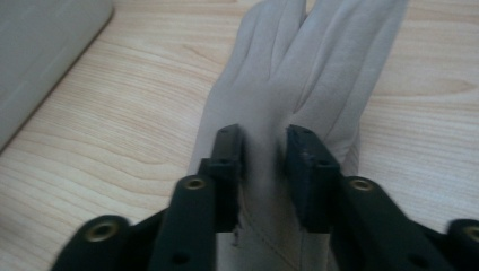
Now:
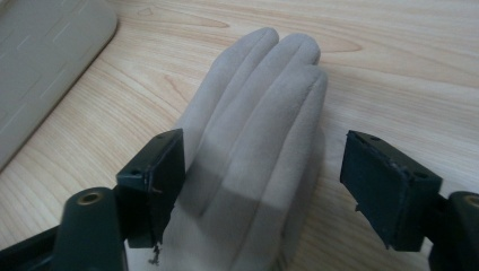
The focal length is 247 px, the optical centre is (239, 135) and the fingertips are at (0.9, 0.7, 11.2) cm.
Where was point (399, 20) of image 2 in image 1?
out of view
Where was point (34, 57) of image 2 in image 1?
[37, 29]
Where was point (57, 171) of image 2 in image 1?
[77, 146]
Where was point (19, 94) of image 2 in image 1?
[20, 69]
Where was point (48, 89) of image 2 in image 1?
[48, 68]
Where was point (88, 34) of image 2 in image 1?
[89, 13]
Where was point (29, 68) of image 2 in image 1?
[32, 41]
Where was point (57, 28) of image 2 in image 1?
[60, 2]
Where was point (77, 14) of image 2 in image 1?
out of view
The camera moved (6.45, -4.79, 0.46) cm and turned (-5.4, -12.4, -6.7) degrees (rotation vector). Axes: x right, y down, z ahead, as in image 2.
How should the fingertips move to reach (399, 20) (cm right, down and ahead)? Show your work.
In image 1: out of view, so can't triangulate
Depth by eye ≈ 14.3 cm
Right of the camera = (x − centre x) × depth ÷ focal length = (399 − 239) × 14.3 ÷ 247 = 9.3 cm
Down from the camera = (y − centre y) × depth ÷ focal length = (20 − 135) × 14.3 ÷ 247 = -6.7 cm
From the fingertips = (right, down, depth) − fingertips = (9.3, -6.7, 14.3) − (0.9, 0.7, 11.2) = (8.4, -7.4, 3.1) cm
Between the fingers? no
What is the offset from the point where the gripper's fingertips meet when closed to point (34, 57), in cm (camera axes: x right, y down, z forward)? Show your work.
In image 1: (37, 29)
Lens distortion: small
Corrected for the turn = (37, 29) rotated by (5.4, 12.4, 6.7) degrees = (120, -2)
Parallax in x = 120 − 34 = 86 px
Pixels from centre = 120 − 239 = -119 px
Depth = (focal length × move right − pixels from centre × move ahead) ÷ parallax = (247 × 6.45 − (-119) × 0.46) ÷ 86 = (1593.15 − (-54.74)) ÷ 86 = 1647.89 ÷ 86 = 19.2 cm
Right of the camera ≈ -16.1 cm
Down from the camera ≈ -6.1 cm
From the fingertips = (right, down, depth) − fingertips = (-16.1, -6.1, 19.2) − (0.9, 0.7, 11.2) = (-17.0, -6.8, 8.0) cm
Between the fingers? no
